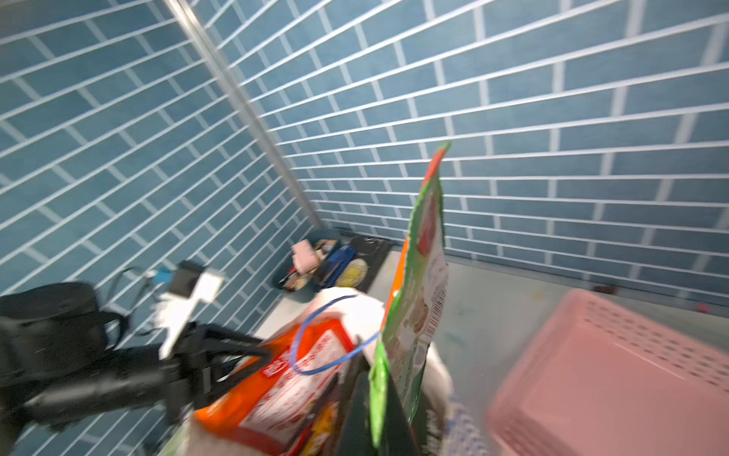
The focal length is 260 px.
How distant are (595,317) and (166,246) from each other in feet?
2.941

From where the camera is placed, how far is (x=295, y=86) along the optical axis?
58.6 centimetres

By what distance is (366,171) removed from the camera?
65.3 centimetres

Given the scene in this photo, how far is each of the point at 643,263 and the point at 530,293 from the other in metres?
0.174

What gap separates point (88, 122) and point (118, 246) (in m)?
0.238

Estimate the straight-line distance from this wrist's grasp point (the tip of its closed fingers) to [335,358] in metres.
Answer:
0.288

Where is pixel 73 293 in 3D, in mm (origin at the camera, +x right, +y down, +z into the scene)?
(-266, 48, 230)

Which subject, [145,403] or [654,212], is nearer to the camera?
[145,403]

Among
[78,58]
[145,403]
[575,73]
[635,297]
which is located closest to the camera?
[145,403]

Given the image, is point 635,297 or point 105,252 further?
point 105,252

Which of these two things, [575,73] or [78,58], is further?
[78,58]

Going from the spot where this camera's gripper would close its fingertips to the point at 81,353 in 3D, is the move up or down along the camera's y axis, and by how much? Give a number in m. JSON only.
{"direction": "down", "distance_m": 0.052}

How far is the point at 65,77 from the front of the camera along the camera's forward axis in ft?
1.577

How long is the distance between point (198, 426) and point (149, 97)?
0.637m

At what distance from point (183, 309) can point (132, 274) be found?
46.2 centimetres

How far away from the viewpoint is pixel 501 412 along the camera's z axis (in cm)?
36.6

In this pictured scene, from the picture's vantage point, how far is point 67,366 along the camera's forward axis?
0.233 m

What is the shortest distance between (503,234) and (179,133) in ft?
2.592

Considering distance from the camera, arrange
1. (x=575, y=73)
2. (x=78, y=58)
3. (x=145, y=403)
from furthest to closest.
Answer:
(x=78, y=58) → (x=575, y=73) → (x=145, y=403)

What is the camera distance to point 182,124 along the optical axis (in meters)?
0.624

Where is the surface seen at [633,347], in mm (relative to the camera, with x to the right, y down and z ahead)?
(404, 157, 389)

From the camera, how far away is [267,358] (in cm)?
32.7

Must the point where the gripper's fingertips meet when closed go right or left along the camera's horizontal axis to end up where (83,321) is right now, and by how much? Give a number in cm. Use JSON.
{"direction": "left", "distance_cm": 26.6}

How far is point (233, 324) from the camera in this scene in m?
0.787

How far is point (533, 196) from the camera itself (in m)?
0.460

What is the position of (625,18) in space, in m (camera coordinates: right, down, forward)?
(0.273, -0.216, 0.271)

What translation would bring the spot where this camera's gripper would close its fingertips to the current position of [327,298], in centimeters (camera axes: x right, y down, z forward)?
(-5.7, 3.0, 25.7)
